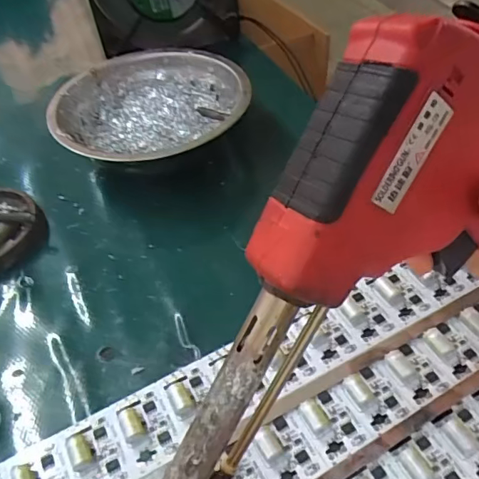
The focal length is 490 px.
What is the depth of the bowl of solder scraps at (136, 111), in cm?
33.6
